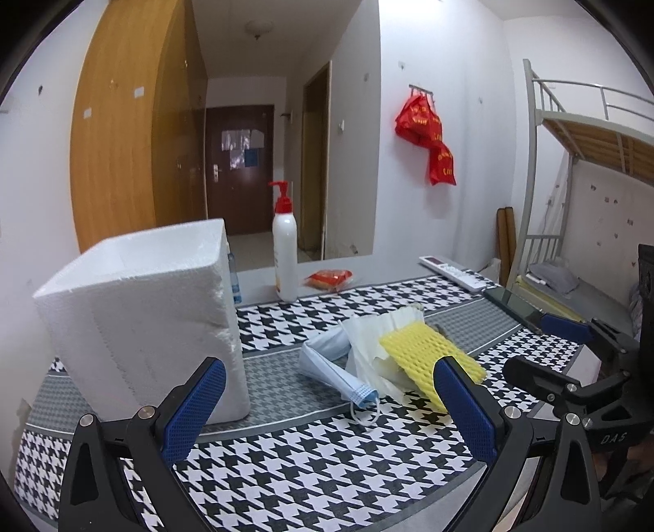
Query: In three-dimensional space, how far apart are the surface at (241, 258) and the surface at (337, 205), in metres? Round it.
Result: about 1.41 m
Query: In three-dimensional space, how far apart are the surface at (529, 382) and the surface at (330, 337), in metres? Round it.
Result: about 0.22 m
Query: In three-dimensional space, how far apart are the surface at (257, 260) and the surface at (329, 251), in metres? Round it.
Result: about 0.95 m
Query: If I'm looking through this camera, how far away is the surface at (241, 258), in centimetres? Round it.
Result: about 278 cm
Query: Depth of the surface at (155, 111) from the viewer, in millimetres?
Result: about 873 mm
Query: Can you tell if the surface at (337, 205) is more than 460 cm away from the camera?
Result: no
